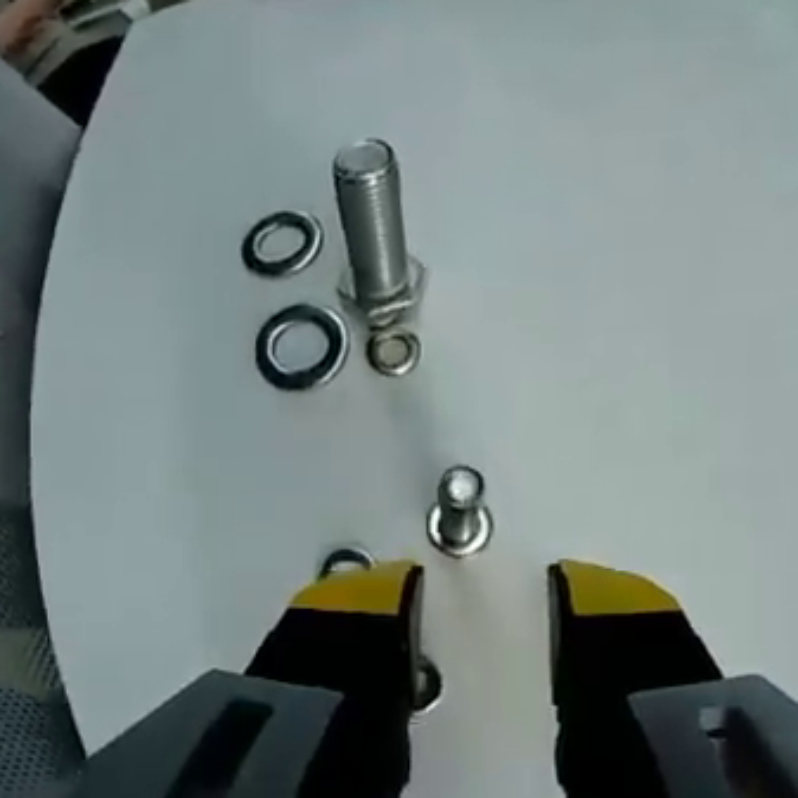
less depth (the small metal washer at (x=396, y=337) vs the short metal cylinder at (x=365, y=171)) = short metal cylinder
true distance the small metal washer at (x=396, y=337) to the short metal cylinder at (x=365, y=171) (cm) = 6.9
the short metal cylinder at (x=365, y=171) span across (cm) = 1.8
